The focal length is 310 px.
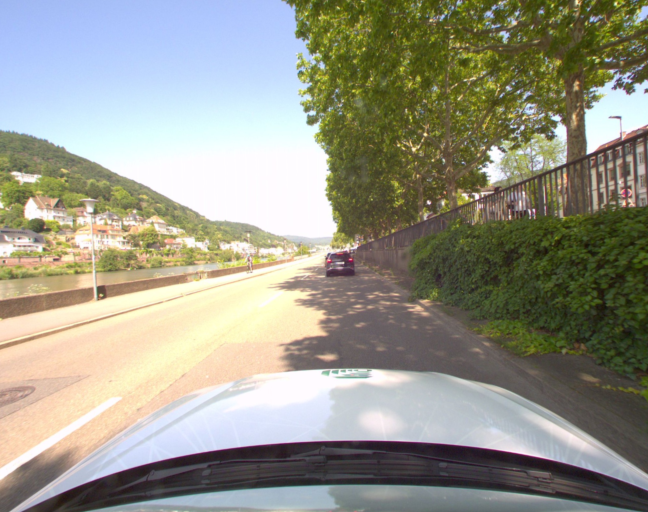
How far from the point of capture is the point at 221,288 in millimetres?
16859

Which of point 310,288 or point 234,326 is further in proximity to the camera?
point 310,288

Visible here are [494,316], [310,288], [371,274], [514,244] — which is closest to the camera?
[514,244]

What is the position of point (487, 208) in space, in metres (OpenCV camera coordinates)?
(3.86, -1.09, 7.12)

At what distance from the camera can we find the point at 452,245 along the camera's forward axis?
7.76 metres

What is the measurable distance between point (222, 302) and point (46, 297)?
231 inches

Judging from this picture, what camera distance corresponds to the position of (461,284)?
7.42 metres

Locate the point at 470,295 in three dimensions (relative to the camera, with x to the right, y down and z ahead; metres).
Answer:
(3.34, 0.88, 6.91)

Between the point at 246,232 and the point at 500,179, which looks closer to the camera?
the point at 246,232

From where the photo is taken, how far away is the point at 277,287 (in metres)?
15.1

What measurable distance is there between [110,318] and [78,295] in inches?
155

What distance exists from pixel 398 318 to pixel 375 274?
42.7ft

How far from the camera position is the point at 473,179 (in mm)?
26267

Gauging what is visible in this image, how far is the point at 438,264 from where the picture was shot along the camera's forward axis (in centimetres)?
882

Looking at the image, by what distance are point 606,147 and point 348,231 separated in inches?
2709

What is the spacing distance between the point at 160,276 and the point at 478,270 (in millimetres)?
18350

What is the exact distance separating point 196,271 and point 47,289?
9.70 m

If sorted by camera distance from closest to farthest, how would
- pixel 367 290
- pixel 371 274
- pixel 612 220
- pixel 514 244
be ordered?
pixel 612 220
pixel 514 244
pixel 367 290
pixel 371 274

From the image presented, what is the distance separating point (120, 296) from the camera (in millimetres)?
14204

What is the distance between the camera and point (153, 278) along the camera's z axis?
57.3 ft

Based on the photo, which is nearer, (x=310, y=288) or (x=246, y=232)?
(x=310, y=288)

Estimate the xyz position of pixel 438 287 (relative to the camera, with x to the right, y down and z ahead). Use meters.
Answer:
(3.54, 0.94, 9.37)

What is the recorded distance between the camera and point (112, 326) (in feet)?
26.6
